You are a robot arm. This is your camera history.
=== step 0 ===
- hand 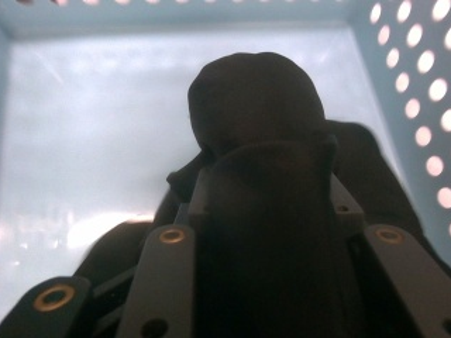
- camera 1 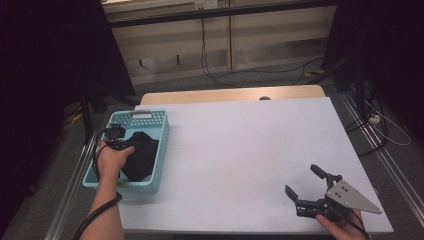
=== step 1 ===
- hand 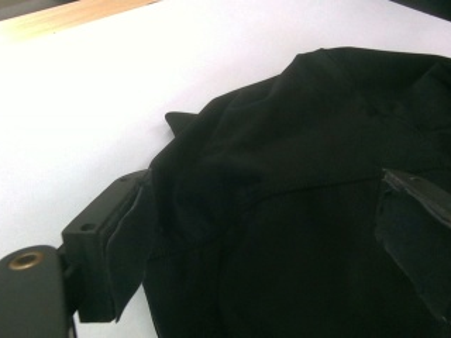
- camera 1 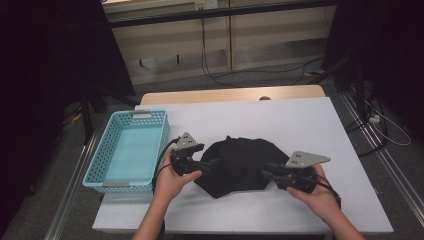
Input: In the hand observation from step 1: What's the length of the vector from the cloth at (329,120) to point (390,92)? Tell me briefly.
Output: About 7.3 centimetres.
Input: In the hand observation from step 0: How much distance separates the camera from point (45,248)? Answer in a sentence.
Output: It's 13.2 centimetres away.
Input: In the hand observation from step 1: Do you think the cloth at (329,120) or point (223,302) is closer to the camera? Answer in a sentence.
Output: Point (223,302) is the nearer one.
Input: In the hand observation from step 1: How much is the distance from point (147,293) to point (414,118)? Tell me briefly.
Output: Approximately 22.8 centimetres.
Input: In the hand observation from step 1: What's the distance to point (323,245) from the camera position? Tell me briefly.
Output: Maybe 16.5 centimetres.
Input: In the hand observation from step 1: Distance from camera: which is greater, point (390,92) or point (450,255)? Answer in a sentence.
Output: Point (390,92) is further.
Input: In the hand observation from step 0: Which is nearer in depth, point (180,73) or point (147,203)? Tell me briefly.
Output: Point (147,203), I think.
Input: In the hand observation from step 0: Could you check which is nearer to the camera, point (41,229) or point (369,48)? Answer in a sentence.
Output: I'd say point (41,229).
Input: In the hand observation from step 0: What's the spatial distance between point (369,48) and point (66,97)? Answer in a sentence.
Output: The distance is about 16.8 centimetres.
